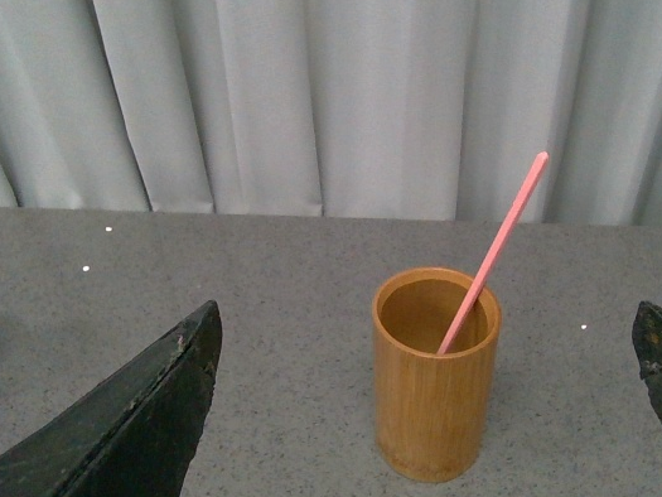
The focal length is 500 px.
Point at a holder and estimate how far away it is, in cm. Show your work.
Pixel: (435, 372)
Endpoints: (375, 374), (492, 374)
Size in pixels = 492 - 375 = 117 px
Actual size ≈ 7.4 cm
Distance = focal length · actual size / size in pixels = 500 · 7.4 / 117 = 31.6 cm
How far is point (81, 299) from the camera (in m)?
0.52
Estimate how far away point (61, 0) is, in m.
0.52
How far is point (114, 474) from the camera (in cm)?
6.6
